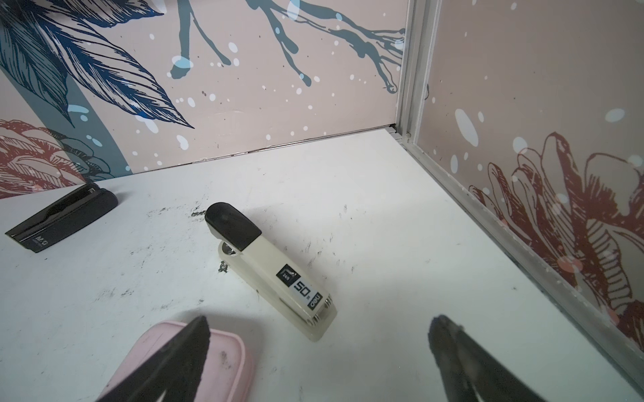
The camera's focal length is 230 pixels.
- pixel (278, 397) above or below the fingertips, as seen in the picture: below
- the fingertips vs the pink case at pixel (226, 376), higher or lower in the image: higher
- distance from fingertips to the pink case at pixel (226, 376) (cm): 9.8
